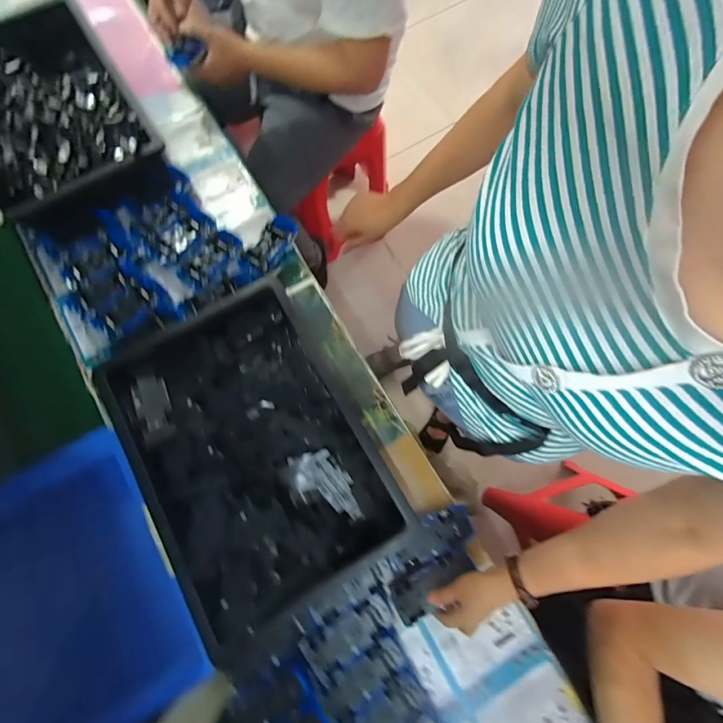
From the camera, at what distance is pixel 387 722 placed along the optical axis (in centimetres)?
47.5

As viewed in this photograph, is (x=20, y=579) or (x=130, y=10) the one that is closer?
(x=20, y=579)

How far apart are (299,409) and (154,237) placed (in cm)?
42.2

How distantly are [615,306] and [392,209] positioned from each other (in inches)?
15.74

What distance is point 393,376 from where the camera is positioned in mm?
1336

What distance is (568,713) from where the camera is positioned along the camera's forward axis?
1.647 ft

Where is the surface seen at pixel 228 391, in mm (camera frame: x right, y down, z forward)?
(-218, 49, 569)

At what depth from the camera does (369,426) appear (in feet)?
1.965

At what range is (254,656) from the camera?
0.455 metres

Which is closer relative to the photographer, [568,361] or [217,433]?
[568,361]

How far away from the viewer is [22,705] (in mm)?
504

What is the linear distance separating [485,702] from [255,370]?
613 mm

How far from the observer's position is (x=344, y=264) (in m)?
1.399

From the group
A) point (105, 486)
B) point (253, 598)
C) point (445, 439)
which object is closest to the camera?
point (253, 598)

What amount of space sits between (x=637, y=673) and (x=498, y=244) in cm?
59.4

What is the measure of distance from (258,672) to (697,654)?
569 millimetres

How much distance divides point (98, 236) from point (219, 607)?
2.171 feet

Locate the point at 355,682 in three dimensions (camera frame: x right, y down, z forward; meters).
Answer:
(-0.008, 0.445, 0.480)

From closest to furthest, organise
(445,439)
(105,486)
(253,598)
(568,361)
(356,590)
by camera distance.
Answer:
1. (568,361)
2. (253,598)
3. (356,590)
4. (105,486)
5. (445,439)

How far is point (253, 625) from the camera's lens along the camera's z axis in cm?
43.8

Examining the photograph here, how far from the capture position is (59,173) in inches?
24.03

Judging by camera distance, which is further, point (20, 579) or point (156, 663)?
point (20, 579)

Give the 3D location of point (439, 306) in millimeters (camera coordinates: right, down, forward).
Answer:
(92, -65, 407)
